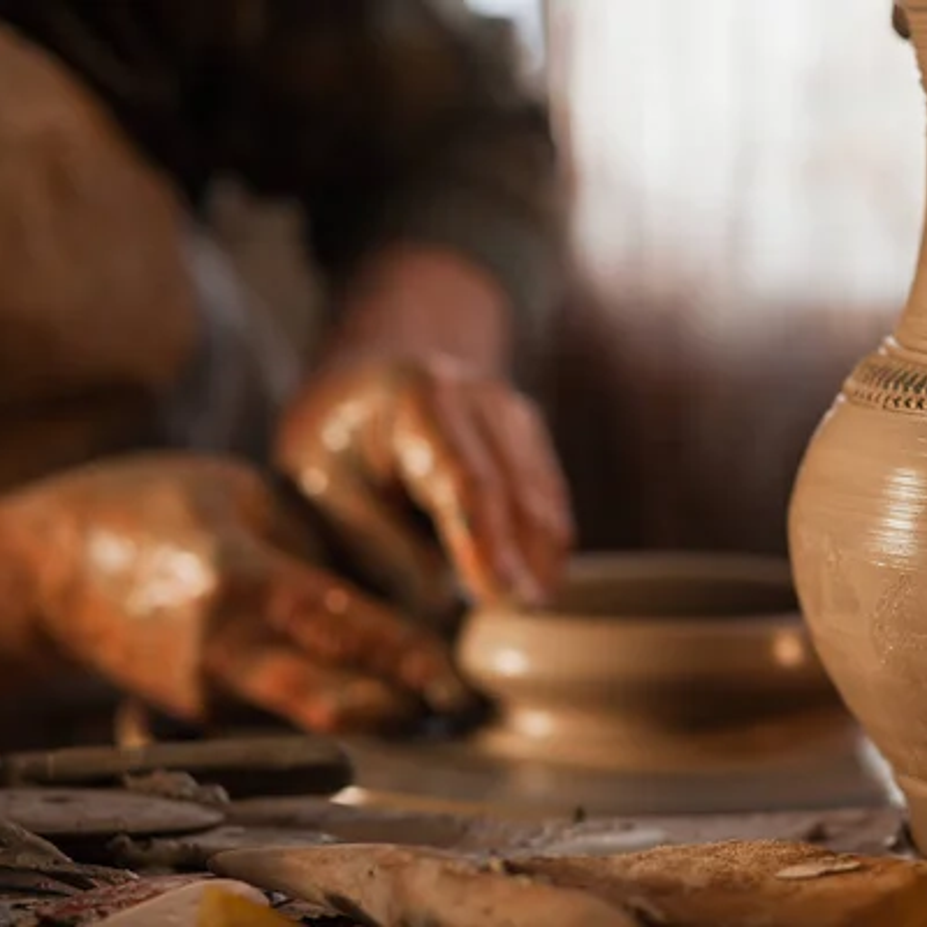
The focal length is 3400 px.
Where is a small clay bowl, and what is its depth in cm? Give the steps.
Location: (659, 666)
Endpoints: (460, 661), (821, 670)
Size in the image = √((821 - 460)² + (670 - 661)²) = 361 px
Physical size ≈ 14.3 cm
Depth = focal length · physical size / size in the image = 3400 · 14.3 / 361 = 134.7 cm
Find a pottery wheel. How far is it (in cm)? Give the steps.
Location: (606, 786)
Endpoints: (355, 777), (884, 791)
Size in the image = √((884 - 355)² + (791 - 777)²) = 529 px
Physical size ≈ 20.0 cm
Depth = focal length · physical size / size in the image = 3400 · 20.0 / 529 = 128.5 cm
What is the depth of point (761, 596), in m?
1.44
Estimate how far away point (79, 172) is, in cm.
169.9
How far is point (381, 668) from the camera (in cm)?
142.7
